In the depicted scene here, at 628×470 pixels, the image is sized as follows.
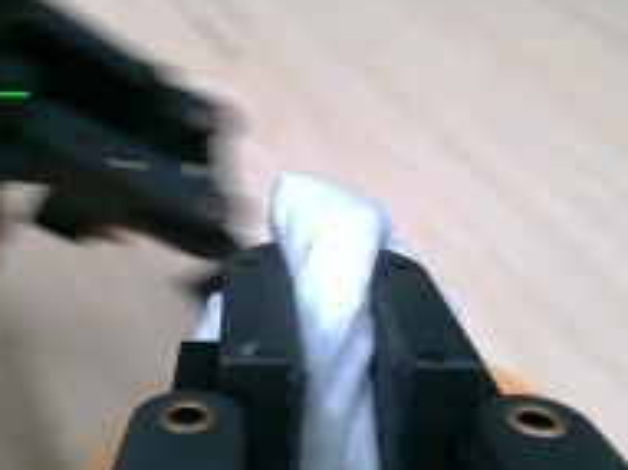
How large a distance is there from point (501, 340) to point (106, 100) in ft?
0.584

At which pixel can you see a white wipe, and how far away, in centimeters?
(327, 264), 10.2 centimeters

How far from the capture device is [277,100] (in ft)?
1.171

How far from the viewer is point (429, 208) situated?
31.8 centimetres

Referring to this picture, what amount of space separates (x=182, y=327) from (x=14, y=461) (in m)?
0.072

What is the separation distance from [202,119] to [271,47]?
0.239 m

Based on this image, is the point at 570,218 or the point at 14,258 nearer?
the point at 14,258

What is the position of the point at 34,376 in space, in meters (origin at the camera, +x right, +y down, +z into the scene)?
(-0.095, 0.048, 0.232)

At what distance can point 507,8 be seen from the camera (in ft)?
1.495

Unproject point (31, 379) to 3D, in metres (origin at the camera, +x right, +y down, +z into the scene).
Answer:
(-0.095, 0.049, 0.231)

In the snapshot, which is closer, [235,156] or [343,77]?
[235,156]

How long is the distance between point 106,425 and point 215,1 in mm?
276

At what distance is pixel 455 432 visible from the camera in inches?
3.02

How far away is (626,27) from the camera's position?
460mm

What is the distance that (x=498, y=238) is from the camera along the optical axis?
31.1 centimetres

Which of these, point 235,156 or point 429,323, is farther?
point 235,156

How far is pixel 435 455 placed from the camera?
7.7cm

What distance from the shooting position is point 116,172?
141 mm
